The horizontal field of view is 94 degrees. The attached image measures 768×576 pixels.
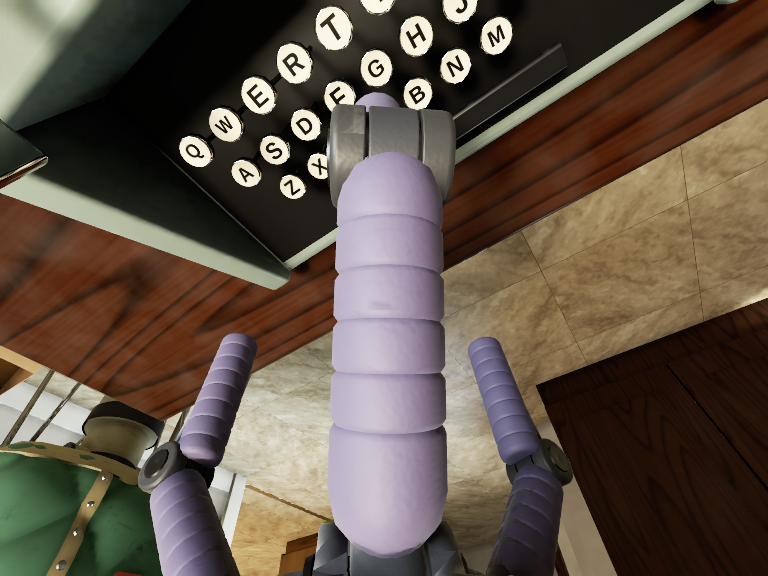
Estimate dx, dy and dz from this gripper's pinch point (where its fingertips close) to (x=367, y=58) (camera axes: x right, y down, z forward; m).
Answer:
(-0.001, -0.092, 0.011)

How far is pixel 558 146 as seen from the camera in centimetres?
23.2

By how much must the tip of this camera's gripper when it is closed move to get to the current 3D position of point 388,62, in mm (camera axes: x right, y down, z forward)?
(8, -91, 13)

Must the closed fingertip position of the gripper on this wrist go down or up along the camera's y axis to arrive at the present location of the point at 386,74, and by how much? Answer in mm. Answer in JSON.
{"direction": "up", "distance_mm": 88}

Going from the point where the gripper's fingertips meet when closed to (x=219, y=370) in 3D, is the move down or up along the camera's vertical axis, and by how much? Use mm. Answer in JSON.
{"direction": "down", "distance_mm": 29}

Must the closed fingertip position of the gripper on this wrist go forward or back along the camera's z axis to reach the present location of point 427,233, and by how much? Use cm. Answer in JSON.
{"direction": "back", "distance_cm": 8.9}

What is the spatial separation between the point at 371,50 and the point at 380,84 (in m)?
0.01

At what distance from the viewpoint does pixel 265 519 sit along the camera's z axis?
2657 mm

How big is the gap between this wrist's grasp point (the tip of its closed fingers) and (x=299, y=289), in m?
0.18

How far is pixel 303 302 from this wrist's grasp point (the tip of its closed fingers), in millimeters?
188

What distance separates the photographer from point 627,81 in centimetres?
20.9

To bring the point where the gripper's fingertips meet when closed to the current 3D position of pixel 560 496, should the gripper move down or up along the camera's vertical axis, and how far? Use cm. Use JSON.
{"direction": "down", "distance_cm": 6.0}

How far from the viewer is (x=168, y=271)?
0.28 meters

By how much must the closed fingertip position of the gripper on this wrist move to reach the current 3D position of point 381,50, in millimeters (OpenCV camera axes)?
(5, -94, 10)

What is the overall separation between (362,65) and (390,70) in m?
0.01

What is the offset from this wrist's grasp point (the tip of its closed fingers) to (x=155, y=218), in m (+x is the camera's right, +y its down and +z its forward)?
(-0.106, -0.034, 0.044)

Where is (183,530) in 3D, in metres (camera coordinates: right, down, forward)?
(-0.048, 0.057, 0.085)

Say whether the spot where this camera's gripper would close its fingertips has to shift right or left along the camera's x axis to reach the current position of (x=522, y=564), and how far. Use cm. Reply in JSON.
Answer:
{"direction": "right", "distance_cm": 3.7}

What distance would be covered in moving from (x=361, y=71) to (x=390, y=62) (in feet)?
0.04

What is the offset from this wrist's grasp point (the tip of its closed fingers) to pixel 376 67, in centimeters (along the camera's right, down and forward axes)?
(0.3, -9.0, 1.4)
